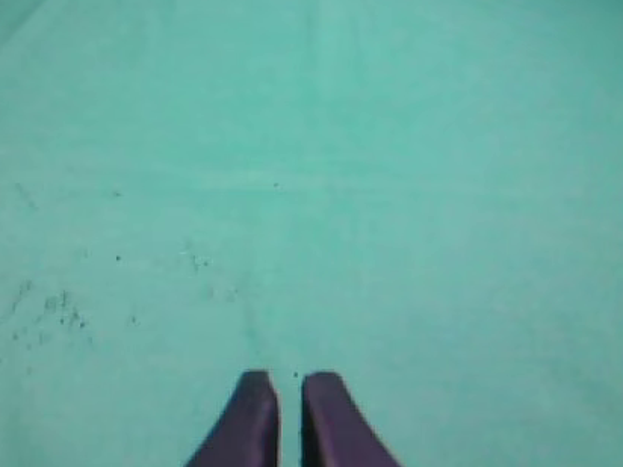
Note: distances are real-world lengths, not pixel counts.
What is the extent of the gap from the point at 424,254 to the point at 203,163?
0.450ft

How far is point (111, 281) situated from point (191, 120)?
142mm

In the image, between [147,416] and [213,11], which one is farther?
[213,11]

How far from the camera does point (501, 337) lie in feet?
1.00

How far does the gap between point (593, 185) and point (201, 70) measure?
0.26m

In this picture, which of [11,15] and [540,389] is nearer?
[540,389]

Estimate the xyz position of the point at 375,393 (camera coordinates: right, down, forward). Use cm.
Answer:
(2.4, 6.1, 28.6)

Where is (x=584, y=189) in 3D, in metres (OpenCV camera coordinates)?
(0.138, -0.022, 0.380)

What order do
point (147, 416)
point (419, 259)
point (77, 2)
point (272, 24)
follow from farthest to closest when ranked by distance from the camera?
point (77, 2), point (272, 24), point (419, 259), point (147, 416)

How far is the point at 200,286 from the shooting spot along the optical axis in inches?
13.12

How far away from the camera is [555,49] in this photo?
49.8cm

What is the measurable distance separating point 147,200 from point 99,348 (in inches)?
3.99

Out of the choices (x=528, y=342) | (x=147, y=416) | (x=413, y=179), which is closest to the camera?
(x=147, y=416)

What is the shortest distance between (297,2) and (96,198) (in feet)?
0.88

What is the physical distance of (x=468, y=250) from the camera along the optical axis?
347 millimetres

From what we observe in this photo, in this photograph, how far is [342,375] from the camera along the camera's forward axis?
0.960ft

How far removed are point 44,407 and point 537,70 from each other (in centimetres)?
35.6

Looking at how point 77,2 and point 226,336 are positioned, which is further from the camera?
point 77,2

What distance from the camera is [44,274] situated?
343 mm

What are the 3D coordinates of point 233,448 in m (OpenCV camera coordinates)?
(-0.009, 0.026, 0.090)

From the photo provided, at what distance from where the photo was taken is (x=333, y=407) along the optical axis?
0.10 meters

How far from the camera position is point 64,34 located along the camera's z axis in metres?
0.55

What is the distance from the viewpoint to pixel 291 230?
0.36 metres
